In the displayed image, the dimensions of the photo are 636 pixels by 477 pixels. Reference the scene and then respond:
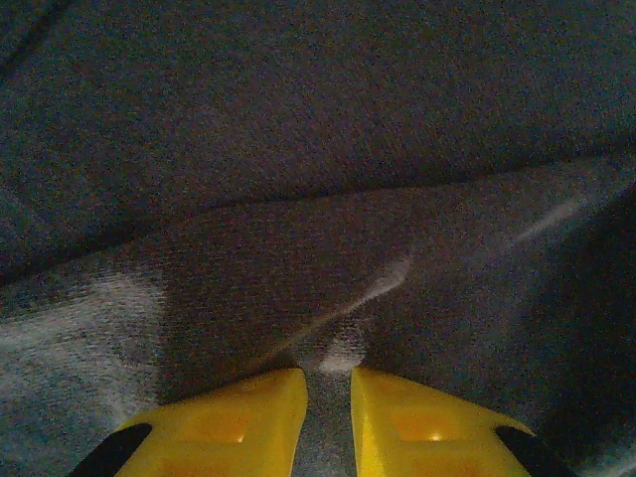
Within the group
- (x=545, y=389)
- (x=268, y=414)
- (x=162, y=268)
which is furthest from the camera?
(x=545, y=389)

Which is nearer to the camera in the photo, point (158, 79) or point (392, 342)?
point (158, 79)

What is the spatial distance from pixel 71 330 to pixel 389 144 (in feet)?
0.27

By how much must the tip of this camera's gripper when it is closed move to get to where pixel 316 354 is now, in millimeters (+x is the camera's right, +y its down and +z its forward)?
(-1, -6, 5)

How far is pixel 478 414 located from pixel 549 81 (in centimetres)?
6.7

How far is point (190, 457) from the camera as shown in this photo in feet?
0.19

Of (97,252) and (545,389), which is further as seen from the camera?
(545,389)

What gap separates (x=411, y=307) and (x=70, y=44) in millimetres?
89

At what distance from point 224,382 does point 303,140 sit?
60mm

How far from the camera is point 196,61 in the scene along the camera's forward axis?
69mm

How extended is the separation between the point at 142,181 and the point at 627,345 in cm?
13.1

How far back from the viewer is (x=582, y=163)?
9.3 cm

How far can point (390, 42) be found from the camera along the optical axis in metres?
0.07

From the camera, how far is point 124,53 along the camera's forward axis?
6.6cm

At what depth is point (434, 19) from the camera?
72mm

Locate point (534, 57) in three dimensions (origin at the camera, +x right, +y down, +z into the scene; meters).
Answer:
(0.043, -0.037, 0.077)

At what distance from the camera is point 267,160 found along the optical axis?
0.08 meters

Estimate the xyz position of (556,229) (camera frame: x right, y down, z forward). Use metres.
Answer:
(0.061, -0.003, 0.098)

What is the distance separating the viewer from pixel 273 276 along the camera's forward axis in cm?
9.3

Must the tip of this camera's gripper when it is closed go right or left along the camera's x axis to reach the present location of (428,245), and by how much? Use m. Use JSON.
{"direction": "right", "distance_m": 0.026}

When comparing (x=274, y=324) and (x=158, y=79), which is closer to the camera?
(x=158, y=79)

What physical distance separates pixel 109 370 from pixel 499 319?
9.9 centimetres

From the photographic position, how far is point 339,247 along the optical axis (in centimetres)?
9.4

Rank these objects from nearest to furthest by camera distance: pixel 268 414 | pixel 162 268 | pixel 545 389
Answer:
pixel 268 414
pixel 162 268
pixel 545 389

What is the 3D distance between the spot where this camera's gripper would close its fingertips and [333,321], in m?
0.01

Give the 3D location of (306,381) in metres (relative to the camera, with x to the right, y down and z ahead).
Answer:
(-0.002, 0.035, 0.098)
